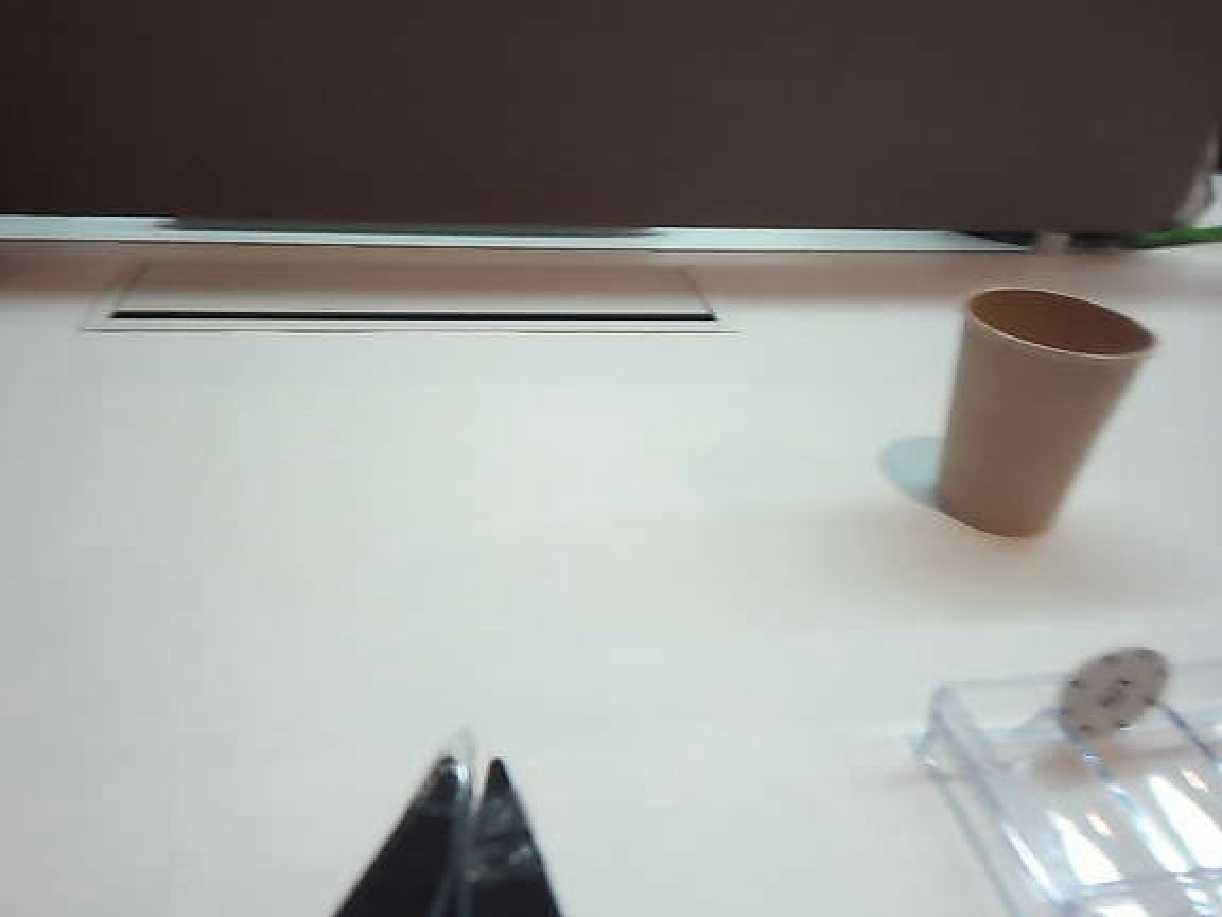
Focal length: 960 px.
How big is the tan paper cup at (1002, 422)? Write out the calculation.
Physical size ≈ 11.0 cm
Opposite edges: (949, 513), (1076, 297)
Apparent size = √((1076 - 949)² + (513 - 297)²) = 251 px
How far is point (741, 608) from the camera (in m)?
0.370
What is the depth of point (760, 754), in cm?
30.7
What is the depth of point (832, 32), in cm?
65.8
